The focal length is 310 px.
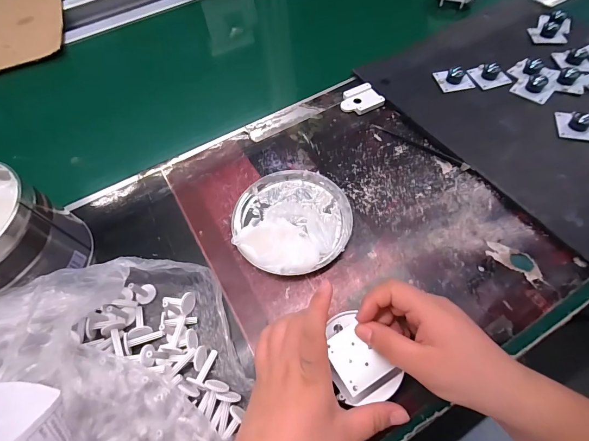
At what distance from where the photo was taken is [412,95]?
1.437 feet

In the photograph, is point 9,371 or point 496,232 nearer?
point 9,371

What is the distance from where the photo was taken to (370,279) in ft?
1.027

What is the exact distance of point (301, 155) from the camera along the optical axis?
401mm

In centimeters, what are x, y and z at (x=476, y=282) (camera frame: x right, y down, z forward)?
(17.6, 6.1, 30.4)

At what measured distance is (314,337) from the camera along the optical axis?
0.730ft

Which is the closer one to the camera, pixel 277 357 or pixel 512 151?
pixel 277 357

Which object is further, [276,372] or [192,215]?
[192,215]

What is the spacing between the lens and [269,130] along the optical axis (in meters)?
0.427

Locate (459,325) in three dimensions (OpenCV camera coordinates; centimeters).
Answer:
(11.1, 7.1, 21.1)

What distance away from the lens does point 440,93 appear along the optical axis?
0.437 m

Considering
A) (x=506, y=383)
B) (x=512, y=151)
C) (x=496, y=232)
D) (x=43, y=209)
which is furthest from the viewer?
(x=512, y=151)

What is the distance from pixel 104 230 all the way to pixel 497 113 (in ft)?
1.672

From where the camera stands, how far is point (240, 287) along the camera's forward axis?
0.320 metres

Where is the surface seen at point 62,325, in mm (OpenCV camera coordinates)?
(-173, 78, 233)

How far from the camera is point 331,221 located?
34.9 cm

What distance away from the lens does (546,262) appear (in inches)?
12.09

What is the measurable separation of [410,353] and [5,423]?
10.66 inches

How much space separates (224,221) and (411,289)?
8.52 inches

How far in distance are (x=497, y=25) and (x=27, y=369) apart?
2.342ft

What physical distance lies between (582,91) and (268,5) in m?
0.691

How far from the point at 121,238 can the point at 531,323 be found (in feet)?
1.406

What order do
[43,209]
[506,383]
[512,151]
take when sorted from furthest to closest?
[512,151] → [43,209] → [506,383]
